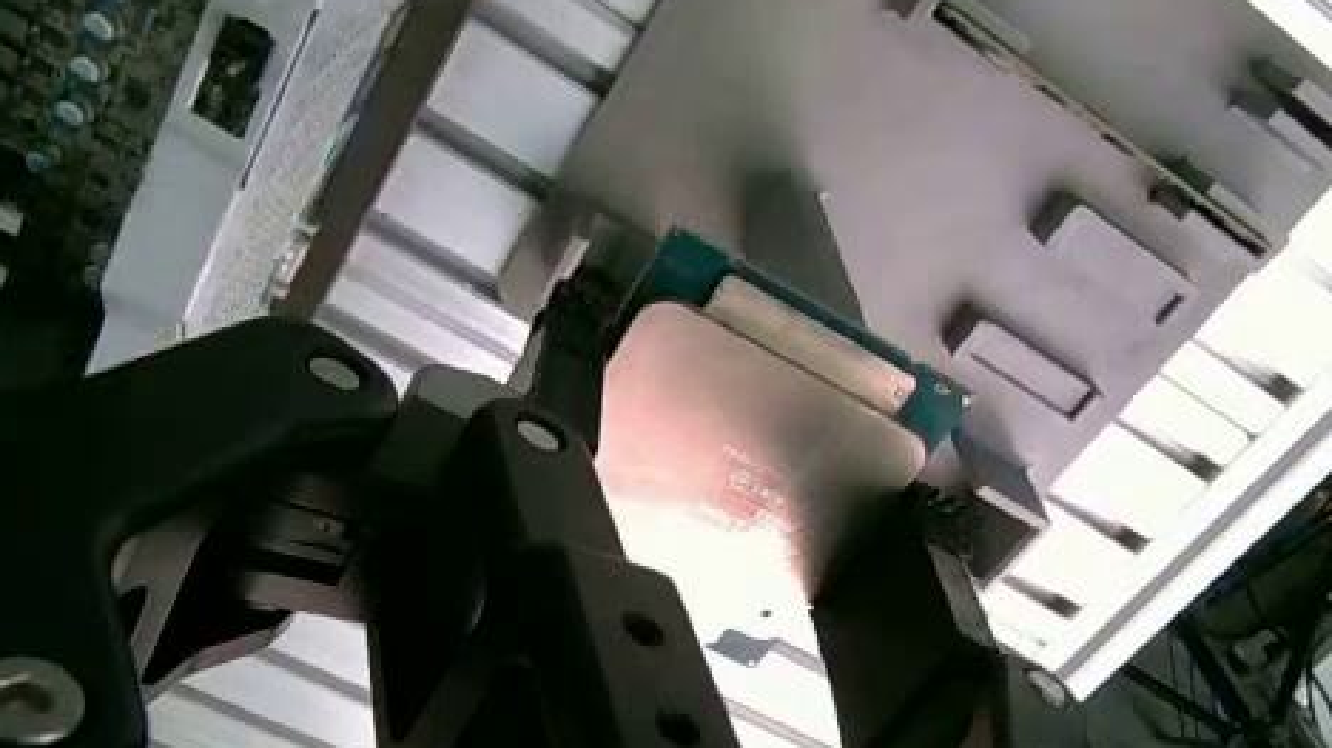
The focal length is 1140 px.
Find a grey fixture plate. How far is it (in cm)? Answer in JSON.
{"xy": [789, 61], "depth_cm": 35.0}
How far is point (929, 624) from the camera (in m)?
0.132
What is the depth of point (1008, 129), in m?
0.361
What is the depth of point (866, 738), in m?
0.134
